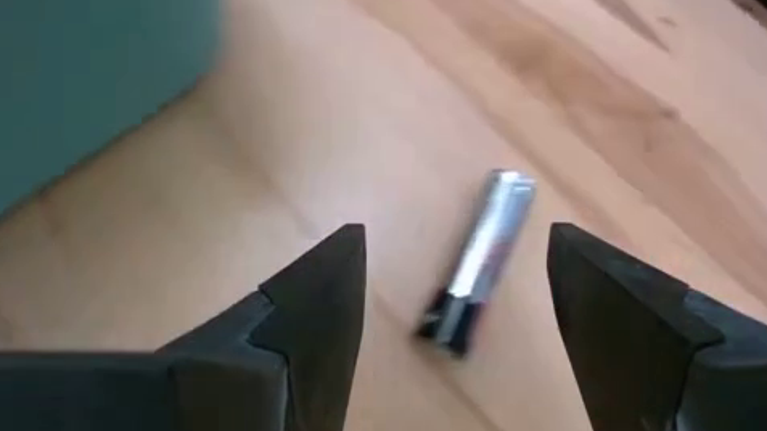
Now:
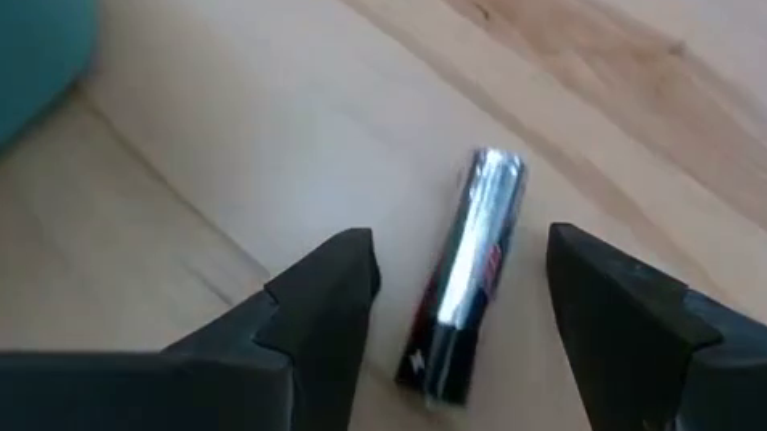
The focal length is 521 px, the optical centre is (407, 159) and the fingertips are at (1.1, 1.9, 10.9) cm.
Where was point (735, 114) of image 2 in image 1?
[711, 173]
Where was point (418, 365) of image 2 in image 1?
[433, 322]
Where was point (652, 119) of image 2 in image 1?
[641, 167]
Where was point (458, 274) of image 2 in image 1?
[472, 259]
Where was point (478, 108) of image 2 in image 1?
[501, 139]
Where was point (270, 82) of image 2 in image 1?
[344, 100]
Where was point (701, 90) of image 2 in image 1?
[687, 151]
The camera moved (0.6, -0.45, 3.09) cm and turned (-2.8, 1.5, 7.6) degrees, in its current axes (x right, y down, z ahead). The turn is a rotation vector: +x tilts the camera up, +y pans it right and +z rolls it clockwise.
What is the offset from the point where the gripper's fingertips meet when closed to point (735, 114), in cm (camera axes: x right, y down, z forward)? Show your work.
In image 1: (711, 173)
Lens distortion: small
Corrected for the turn = (711, 173) rotated by (2.8, -1.5, -7.6) degrees = (691, 109)
Parallax in x = 691 - 735 = -44 px
Pixels from centre = 691 - 407 = 284 px
Depth = (focal length × move right - pixels from centre × move ahead) / parallax = (521 × 0.6 - 284 × 3.09) / (-44) = (312.6 - 877.56) / (-44) = -564.96 / (-44) = 12.8 cm
Right of the camera = (x - centre x) × depth / focal length = (735 - 407) × 12.8 / 521 = 8.1 cm
Down from the camera = (y - centre y) × depth / focal length = (114 - 159) × 12.8 / 521 = -1.1 cm
From the fingertips = (right, down, depth) - fingertips = (8.1, -1.1, 12.8) - (1.1, 1.9, 10.9) = (7.0, -3.0, 1.9) cm
Is that point where the fingertips would close? no
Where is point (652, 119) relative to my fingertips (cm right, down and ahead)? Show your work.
In image 1: (641, 167)
Lens distortion: small
Corrected for the turn = (641, 167) rotated by (2.8, -1.5, -7.6) degrees = (623, 112)
Parallax in x = 623 - 652 = -29 px
Pixels from centre = 623 - 407 = 216 px
Depth = (focal length × move right - pixels from centre × move ahead) / parallax = (521 × 0.6 - 216 × 3.09) / (-29) = (312.6 - 667.44) / (-29) = -354.84 / (-29) = 12.2 cm
Right of the camera = (x - centre x) × depth / focal length = (652 - 407) × 12.2 / 521 = 5.7 cm
Down from the camera = (y - centre y) × depth / focal length = (119 - 159) × 12.2 / 521 = -0.9 cm
From the fingertips = (right, down, depth) - fingertips = (5.7, -0.9, 12.2) - (1.1, 1.9, 10.9) = (4.6, -2.8, 1.3) cm
Is that point where the fingertips would close? no
